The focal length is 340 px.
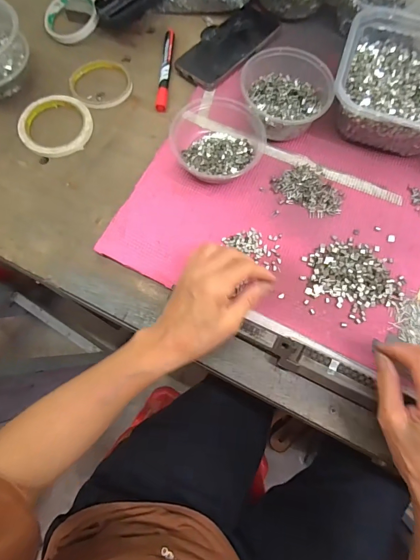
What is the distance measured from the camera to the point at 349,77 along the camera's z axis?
434 mm

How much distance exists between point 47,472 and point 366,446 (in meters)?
0.315

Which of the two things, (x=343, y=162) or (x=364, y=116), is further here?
(x=343, y=162)

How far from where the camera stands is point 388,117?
39.5cm

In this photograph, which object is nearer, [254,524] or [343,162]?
[343,162]

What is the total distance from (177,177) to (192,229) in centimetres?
7.4

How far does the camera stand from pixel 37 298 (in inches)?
39.17

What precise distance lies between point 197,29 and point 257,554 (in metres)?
0.780

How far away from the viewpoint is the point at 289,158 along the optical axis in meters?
0.446

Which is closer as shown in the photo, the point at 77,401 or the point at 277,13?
the point at 77,401

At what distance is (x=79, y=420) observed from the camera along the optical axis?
0.986 feet

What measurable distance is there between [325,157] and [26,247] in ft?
1.325

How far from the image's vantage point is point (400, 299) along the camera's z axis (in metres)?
0.394

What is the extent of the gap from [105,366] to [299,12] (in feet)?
1.843

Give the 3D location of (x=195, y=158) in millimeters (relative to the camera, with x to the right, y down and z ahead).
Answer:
(-19, -151, 418)

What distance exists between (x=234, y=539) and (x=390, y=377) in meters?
0.355

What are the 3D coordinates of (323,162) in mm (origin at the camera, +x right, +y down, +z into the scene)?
(151, -157, 453)

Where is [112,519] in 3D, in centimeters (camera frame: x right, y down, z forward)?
(-11.7, 28.7, 40.8)

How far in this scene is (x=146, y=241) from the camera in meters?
0.408

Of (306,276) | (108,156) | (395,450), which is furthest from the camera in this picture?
(108,156)

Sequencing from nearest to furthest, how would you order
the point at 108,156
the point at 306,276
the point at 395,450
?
the point at 395,450, the point at 306,276, the point at 108,156

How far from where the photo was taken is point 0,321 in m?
1.031

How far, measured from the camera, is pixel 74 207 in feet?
1.409
